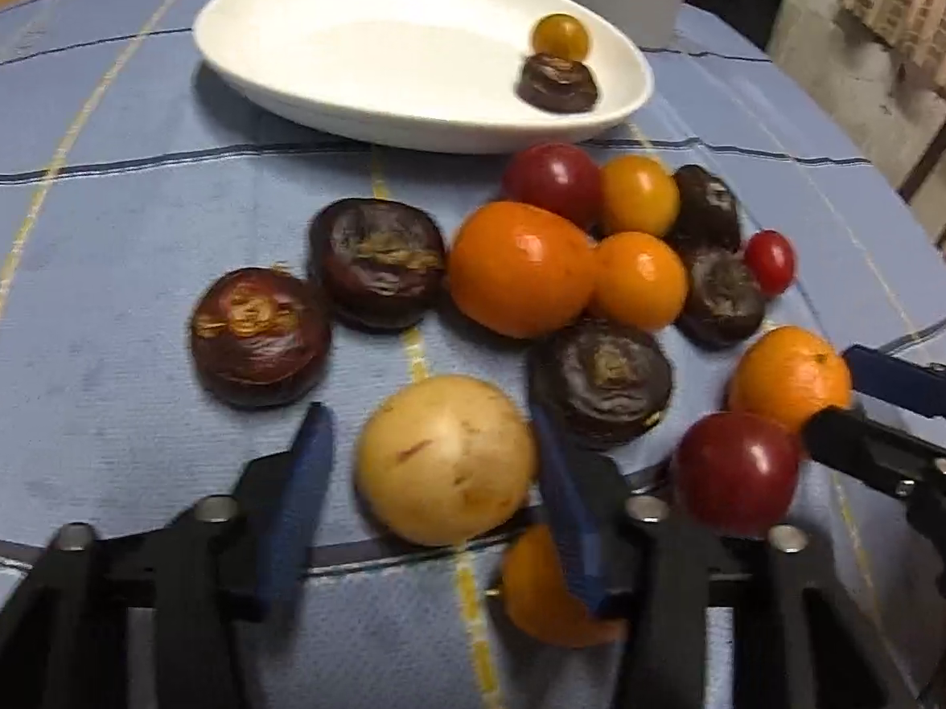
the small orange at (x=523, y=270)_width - 43mm
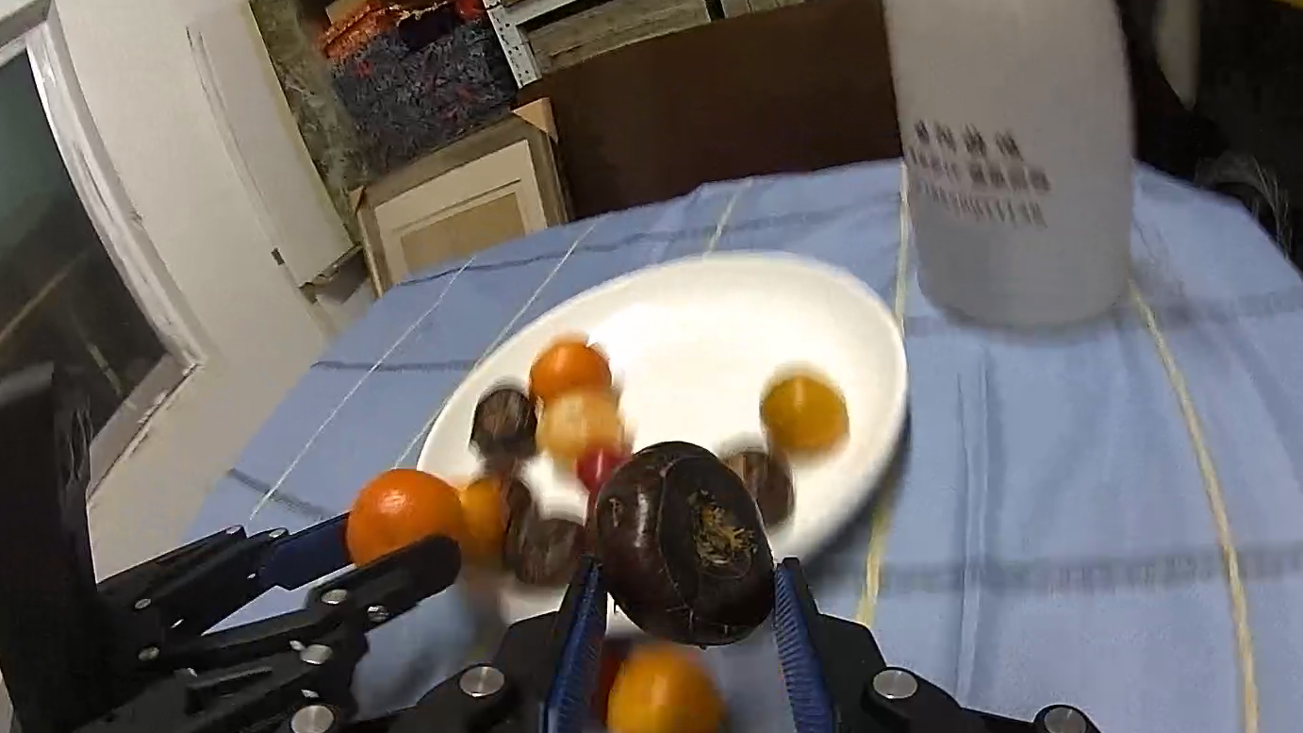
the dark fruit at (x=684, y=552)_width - 36mm
